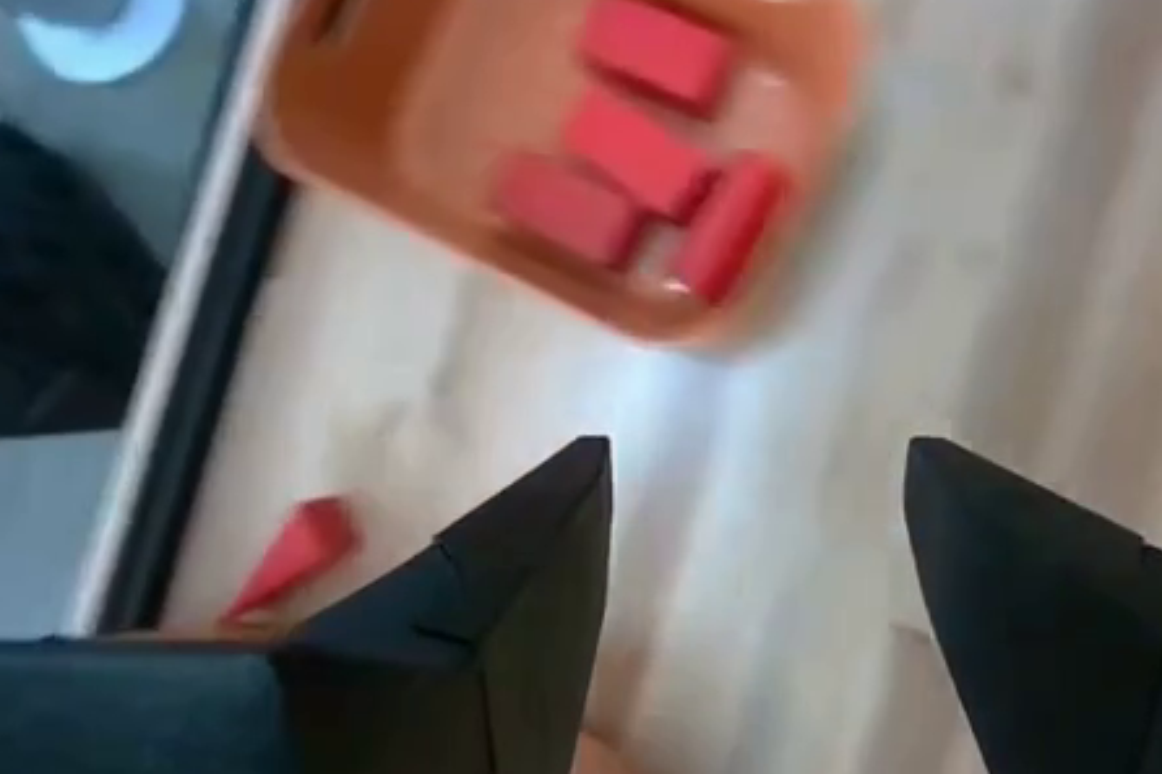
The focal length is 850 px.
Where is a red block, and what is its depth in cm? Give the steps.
Location: (647, 160)
Edge pixels: (575, 113), (696, 195)
Span in pixels = √((696 - 575)² + (195 - 113)²) = 146 px
Actual span ≈ 6.1 cm
Depth = focal length × actual span / span in pixels = 850 × 6.1 / 146 = 35.5 cm
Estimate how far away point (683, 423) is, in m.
0.36
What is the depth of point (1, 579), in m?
1.38
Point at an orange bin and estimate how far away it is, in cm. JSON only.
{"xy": [428, 82], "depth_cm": 38.4}
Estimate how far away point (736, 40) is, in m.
0.35
